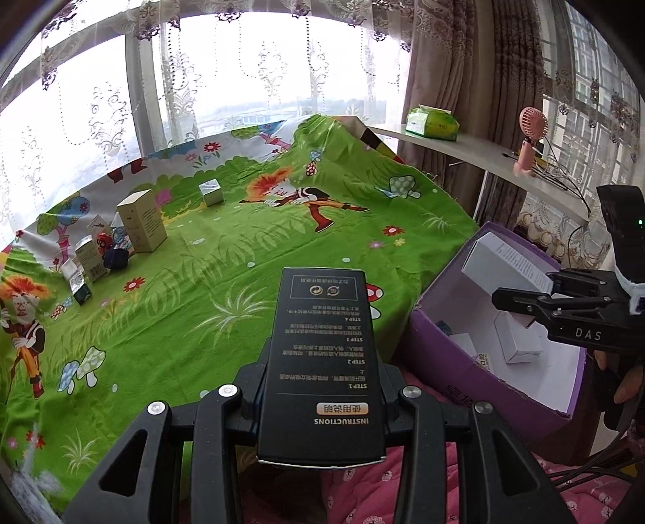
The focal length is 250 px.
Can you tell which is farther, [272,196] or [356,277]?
[272,196]

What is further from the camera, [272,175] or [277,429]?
[272,175]

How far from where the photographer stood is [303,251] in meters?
0.335

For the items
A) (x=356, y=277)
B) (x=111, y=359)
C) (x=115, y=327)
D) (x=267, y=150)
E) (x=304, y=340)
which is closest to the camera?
(x=304, y=340)

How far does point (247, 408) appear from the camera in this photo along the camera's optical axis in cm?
6.9

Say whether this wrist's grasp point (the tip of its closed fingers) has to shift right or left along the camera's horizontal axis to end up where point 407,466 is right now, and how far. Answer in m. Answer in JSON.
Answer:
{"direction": "right", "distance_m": 0.024}

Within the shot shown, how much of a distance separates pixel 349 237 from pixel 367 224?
0.163ft

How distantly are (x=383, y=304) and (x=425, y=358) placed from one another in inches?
3.11

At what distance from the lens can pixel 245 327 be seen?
0.243 metres

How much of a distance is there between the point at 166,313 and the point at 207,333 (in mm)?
70

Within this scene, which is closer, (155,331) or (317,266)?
(155,331)

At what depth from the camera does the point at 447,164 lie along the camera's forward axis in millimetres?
1035

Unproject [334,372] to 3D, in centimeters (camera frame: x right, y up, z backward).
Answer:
(0.5, -3.1, -7.8)

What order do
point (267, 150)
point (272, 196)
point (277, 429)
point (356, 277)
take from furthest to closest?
point (267, 150) > point (272, 196) > point (356, 277) > point (277, 429)

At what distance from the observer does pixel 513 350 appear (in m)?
0.280

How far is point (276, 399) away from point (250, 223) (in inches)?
14.46

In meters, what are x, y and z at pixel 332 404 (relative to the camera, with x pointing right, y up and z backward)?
(0.004, -0.039, -0.069)

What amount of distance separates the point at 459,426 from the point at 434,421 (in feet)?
0.038

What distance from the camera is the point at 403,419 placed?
0.068 m

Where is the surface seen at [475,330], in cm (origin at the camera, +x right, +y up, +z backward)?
(25.6, -8.5, -34.2)

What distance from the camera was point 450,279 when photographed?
34.1cm

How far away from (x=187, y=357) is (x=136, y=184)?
0.485m

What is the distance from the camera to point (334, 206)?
0.434 meters

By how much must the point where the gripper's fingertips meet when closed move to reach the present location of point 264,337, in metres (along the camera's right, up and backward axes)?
(-0.052, -0.023, -0.105)

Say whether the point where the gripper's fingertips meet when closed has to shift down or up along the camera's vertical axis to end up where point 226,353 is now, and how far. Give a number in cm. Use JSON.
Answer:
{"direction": "down", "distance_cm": 3.7}

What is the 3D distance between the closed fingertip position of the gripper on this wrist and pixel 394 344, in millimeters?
153

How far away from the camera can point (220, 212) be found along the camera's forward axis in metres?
0.443
